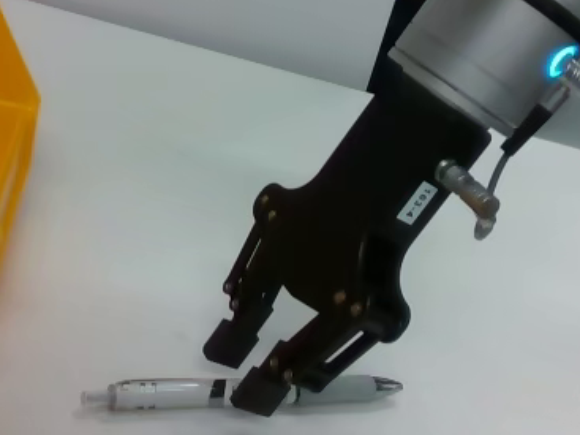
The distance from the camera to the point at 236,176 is 61.1 cm.
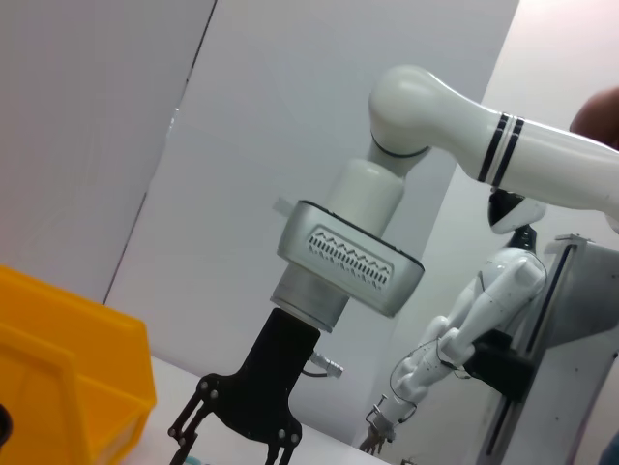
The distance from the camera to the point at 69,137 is 84.8 cm.
